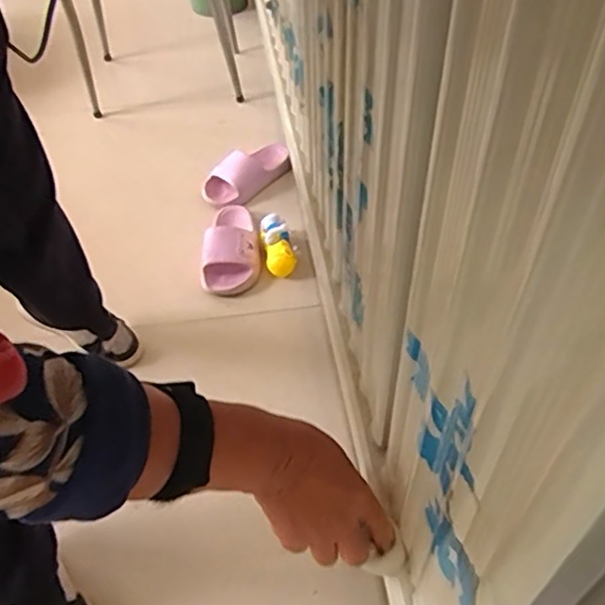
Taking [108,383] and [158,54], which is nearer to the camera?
[108,383]

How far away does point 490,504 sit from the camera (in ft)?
0.880

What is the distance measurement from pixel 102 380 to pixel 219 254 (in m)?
0.840

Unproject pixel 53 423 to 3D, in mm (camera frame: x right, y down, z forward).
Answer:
(-116, 56, 291)

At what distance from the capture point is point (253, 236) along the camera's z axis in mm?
1200

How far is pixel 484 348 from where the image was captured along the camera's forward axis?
0.261m

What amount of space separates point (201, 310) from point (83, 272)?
268 mm

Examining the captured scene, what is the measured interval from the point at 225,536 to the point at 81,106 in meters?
1.112

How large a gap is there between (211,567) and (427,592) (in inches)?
19.30

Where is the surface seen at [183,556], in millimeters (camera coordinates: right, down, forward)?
(-163, 350, 861)

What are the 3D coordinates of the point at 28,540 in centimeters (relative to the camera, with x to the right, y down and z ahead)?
(-32.8, 28.5, 74.8)

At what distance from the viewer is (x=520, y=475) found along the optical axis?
0.249m

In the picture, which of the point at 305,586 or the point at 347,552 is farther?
the point at 305,586

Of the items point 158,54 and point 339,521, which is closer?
point 339,521

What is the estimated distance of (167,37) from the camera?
1758 millimetres

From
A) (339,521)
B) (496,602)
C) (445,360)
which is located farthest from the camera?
(339,521)

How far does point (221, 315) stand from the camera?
1.151 metres

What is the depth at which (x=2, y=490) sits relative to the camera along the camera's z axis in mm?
276

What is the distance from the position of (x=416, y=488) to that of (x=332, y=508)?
0.190 feet

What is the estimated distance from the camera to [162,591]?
82.7cm

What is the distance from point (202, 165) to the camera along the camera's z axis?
145.8 centimetres

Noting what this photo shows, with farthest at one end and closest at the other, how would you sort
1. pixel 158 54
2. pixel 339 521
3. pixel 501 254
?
1. pixel 158 54
2. pixel 339 521
3. pixel 501 254

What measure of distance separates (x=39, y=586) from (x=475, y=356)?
0.697 meters
